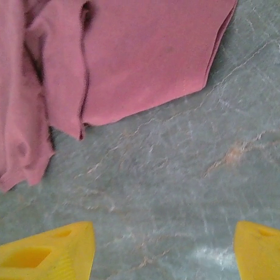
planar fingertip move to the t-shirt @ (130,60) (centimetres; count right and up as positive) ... [-3.0, +4.6]
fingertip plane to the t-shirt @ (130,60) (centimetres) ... 15.9
